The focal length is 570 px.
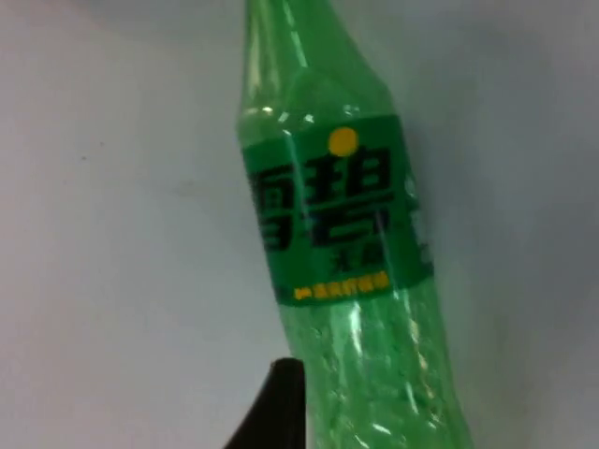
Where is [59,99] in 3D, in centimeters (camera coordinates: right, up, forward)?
(-10.9, 6.5, 26.3)

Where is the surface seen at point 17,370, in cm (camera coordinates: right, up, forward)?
(-13.5, -6.3, 27.7)

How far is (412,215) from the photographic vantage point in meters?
0.210

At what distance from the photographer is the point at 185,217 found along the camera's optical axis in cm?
26.3

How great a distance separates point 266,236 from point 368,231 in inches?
1.60

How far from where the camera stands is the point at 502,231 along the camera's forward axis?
0.251m

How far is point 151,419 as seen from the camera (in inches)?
10.76

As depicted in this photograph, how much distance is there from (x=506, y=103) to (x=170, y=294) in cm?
17.2

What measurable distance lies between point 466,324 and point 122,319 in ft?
0.521

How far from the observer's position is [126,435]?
0.903ft

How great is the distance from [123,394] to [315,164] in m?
0.153

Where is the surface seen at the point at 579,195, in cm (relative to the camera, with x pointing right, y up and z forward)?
(12.0, 2.0, 24.6)

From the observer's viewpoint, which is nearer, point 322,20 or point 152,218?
point 322,20

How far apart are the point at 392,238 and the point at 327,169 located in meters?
0.034

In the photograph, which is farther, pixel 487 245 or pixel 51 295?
pixel 51 295

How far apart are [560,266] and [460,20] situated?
11.4 centimetres

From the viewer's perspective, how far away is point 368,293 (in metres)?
0.203

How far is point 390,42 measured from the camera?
24.7 centimetres

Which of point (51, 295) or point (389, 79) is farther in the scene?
point (51, 295)

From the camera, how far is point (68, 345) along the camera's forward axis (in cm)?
27.4

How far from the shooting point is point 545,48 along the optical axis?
242 millimetres
